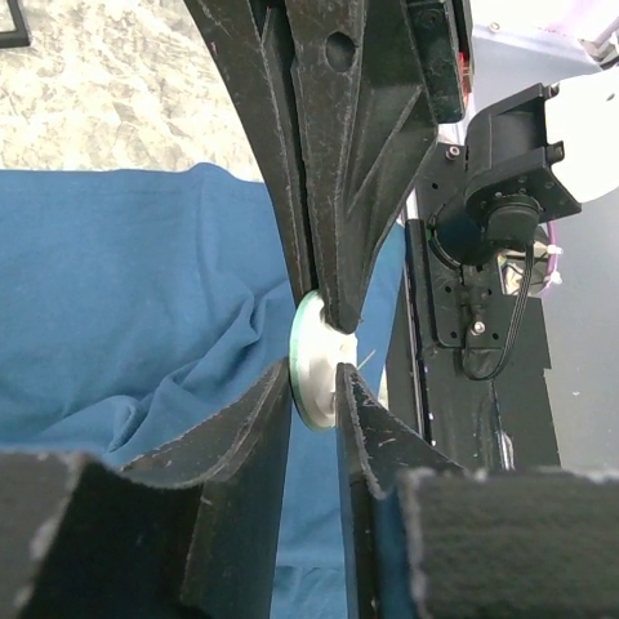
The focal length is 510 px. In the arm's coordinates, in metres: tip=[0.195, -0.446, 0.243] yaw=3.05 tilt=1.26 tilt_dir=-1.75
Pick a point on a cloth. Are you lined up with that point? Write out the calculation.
Cloth: pixel (105, 308)
Spot straight below the gripper: (313, 372)
Gap right in the picture ≈ -0.103 m
Gap up in the picture ≈ 0.089 m
Picture right, in the arm's axes = (cos(yaw), sin(yaw)) = (cos(3.05), sin(3.05)) = (-0.996, 0.091)
Picture up, in the arm's axes = (-sin(yaw), cos(yaw)) = (-0.091, -0.996)
Move = gap right · picture right + gap up · picture up = -0.103 · (-0.996, 0.091) + 0.089 · (-0.091, -0.996) = (0.094, -0.098) m
Target = tip + move = (0.195, -0.446) + (0.094, -0.098) = (0.289, -0.544) m
Distance to move = √(0.094² + (-0.098)²) = 0.136 m
Lined up (within 0.02 m)? 0.136 ≥ 0.02, so no
